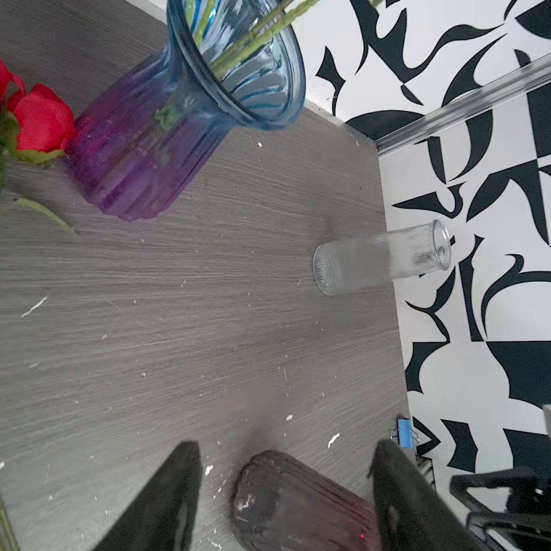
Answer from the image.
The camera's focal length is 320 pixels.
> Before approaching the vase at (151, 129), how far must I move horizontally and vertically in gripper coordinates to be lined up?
Left by 94 mm and up by 73 mm.
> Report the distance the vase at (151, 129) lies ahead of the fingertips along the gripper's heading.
193 mm.
